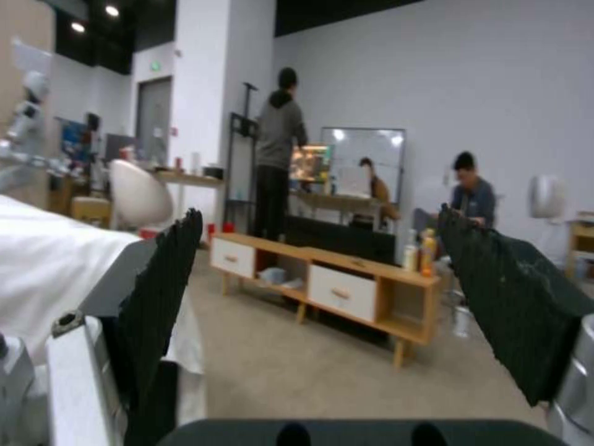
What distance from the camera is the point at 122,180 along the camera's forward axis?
2.878m

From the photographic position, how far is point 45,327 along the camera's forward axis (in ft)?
1.508

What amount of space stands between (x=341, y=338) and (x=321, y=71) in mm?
4341

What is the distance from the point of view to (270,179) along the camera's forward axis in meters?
2.926

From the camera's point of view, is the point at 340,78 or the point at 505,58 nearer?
the point at 505,58

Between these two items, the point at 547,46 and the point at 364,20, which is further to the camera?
the point at 364,20

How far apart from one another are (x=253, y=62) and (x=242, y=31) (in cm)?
37.2

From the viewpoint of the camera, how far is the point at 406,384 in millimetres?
1496

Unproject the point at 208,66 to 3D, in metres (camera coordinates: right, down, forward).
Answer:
(-1.321, -1.682, 4.333)

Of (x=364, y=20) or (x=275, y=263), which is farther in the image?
(x=364, y=20)

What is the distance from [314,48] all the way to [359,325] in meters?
4.445

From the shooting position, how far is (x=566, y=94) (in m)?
3.591

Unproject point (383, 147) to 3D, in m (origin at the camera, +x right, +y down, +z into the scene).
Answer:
(1.319, -0.879, 4.713)

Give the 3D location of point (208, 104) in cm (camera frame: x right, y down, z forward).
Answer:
(-130.7, -126.3, 432.4)

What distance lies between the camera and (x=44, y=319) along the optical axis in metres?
0.458

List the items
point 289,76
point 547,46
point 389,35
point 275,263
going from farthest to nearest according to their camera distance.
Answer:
1. point 389,35
2. point 547,46
3. point 289,76
4. point 275,263

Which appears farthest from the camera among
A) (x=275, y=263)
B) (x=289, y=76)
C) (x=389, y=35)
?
(x=389, y=35)

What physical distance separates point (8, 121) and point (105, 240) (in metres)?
3.157

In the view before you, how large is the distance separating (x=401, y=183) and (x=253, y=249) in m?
3.145

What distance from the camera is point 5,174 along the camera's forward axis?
2.443 m

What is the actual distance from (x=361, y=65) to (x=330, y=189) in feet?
8.083

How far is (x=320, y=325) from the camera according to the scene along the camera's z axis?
6.868ft

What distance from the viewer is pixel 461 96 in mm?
4203
